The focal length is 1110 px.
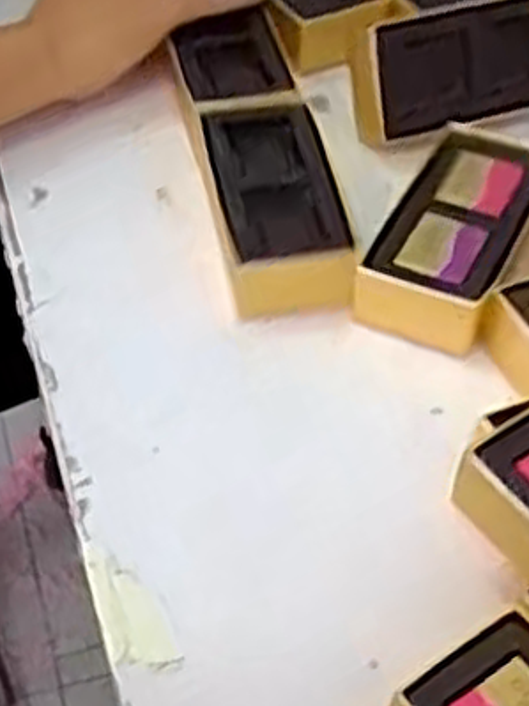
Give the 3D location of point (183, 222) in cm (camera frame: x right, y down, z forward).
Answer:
(-3.9, -6.1, 53.3)

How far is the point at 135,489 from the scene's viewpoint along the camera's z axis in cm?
43.3

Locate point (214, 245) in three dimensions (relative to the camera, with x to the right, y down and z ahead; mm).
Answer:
(-23, -48, 517)

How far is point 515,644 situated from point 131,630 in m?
0.132

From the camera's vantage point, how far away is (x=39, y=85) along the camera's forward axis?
0.573 m

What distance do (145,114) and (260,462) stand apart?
0.224 meters

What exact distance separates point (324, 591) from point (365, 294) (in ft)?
0.464

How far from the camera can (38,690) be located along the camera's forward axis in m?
1.156

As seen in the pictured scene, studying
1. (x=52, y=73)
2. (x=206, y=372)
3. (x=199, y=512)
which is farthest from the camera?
(x=52, y=73)

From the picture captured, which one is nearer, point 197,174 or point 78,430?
point 78,430

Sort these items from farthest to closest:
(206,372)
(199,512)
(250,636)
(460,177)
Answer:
(460,177), (206,372), (199,512), (250,636)

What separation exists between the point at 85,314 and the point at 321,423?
0.122 metres

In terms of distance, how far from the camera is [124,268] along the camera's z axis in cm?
51.8

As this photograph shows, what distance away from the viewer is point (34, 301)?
50.7 cm

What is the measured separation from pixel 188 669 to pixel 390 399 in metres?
0.151

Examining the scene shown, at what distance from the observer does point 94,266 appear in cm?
52.0

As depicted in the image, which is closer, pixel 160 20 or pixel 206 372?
pixel 206 372

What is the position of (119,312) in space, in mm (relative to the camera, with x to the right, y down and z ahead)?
(-65, -18, 500)

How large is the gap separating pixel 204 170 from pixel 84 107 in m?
0.082

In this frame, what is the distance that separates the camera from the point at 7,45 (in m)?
0.560

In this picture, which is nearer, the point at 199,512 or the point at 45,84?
the point at 199,512

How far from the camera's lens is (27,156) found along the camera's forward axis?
1.866 feet

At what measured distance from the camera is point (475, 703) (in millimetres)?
340
